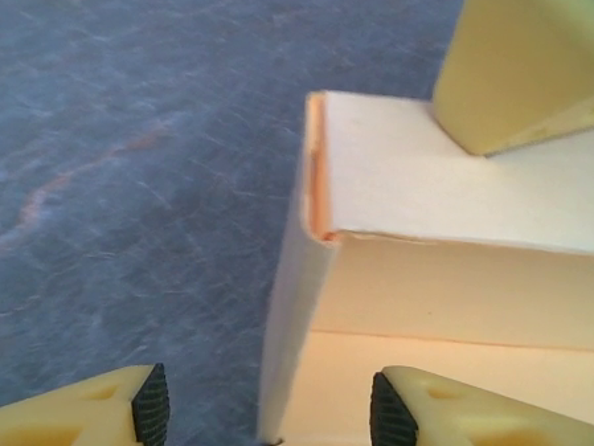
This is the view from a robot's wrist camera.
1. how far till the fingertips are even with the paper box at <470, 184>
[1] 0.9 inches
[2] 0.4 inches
[1]
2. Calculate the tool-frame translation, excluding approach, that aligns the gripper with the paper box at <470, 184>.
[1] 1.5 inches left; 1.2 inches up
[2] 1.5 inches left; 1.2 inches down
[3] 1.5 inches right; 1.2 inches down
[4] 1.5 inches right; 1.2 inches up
[4]
